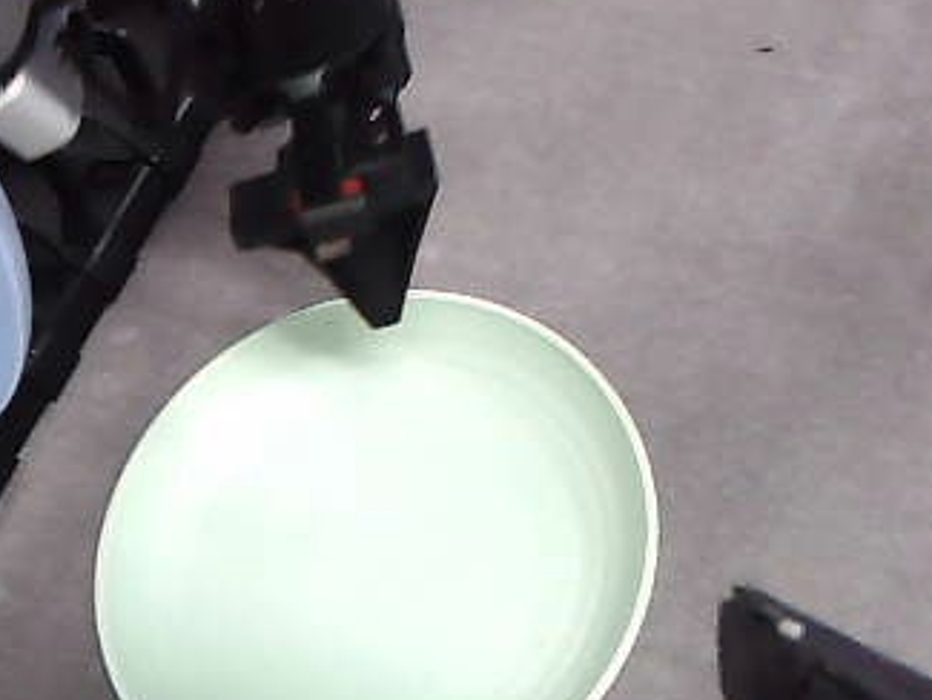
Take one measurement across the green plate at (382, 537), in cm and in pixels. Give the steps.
Real size ≈ 19.8 cm
Edges: (98, 562), (652, 562)
Apparent size = 652 - 98 = 554 px
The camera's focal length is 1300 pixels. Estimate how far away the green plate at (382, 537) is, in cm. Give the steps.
Distance from the camera = focal length × real size / apparent size = 1300 × 19.8 / 554 = 46.5 cm
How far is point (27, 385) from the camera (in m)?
0.547
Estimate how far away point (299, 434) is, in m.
0.504
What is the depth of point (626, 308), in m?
0.486
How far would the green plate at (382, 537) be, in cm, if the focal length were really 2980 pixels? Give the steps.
Distance from the camera = focal length × real size / apparent size = 2980 × 19.8 / 554 = 106.5 cm
